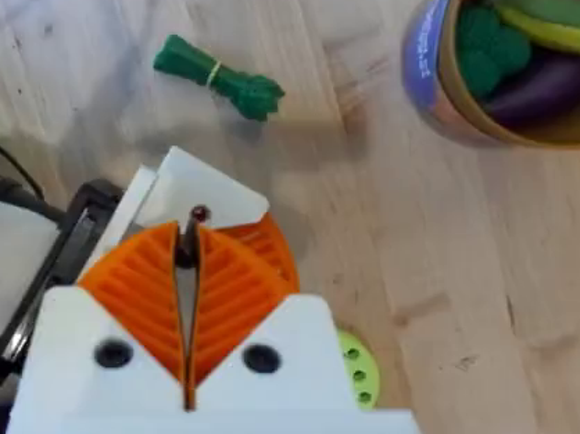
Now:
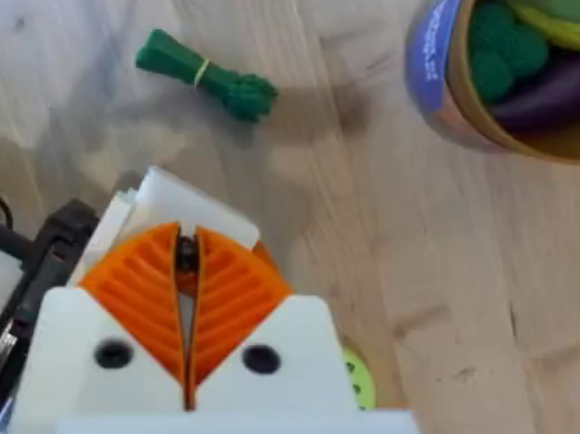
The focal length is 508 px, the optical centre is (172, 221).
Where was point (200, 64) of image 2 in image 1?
[213, 65]
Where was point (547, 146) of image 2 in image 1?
[533, 137]
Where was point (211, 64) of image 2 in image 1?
[222, 66]
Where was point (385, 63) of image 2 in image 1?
[383, 64]
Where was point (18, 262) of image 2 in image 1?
[55, 225]
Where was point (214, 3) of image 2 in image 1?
[225, 12]
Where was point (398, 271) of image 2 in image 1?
[400, 261]
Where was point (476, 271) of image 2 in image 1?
[474, 261]
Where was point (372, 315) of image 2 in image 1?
[375, 303]
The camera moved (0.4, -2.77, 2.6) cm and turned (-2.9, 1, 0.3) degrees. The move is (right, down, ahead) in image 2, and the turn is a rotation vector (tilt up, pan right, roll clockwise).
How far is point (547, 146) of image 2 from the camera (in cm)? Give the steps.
Same point in image 1: (533, 137)
Lens distortion: small
Without the rotation = (533, 137) rotated by (2.9, -1, -0.3) degrees = (523, 110)
Parallax in y = 110 - 146 = -36 px
Pixels from centre = 110 - 221 = -111 px
Depth = (focal length * move down - pixels from centre * move ahead) / parallax = (508 * (-2.77) - (-111) * 2.6) / (-36) = (-1407.16 - (-288.6)) / (-36) = -1118.56 / (-36) = 31.1 cm
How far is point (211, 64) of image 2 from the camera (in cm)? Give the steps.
Same point in image 1: (222, 66)
Lens distortion: small
Without the rotation = (222, 66) rotated by (2.9, -1, -0.3) degrees = (213, 37)
Parallax in y = 37 - 64 = -27 px
Pixels from centre = 37 - 221 = -184 px
Depth = (focal length * move down - pixels from centre * move ahead) / parallax = (508 * (-2.77) - (-184) * 2.6) / (-27) = (-1407.16 - (-478.4)) / (-27) = -928.76 / (-27) = 34.4 cm
